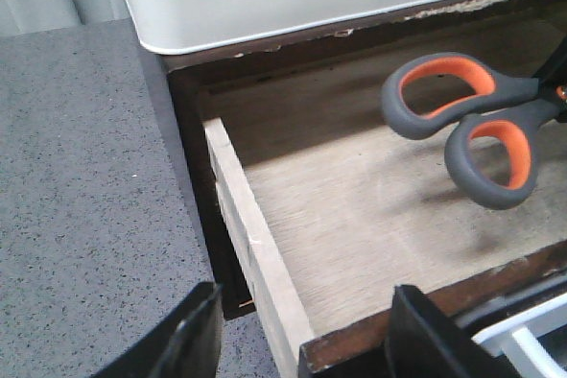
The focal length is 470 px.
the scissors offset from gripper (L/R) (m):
right by 0.105
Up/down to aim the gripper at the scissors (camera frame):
up
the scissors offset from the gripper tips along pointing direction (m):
0.127
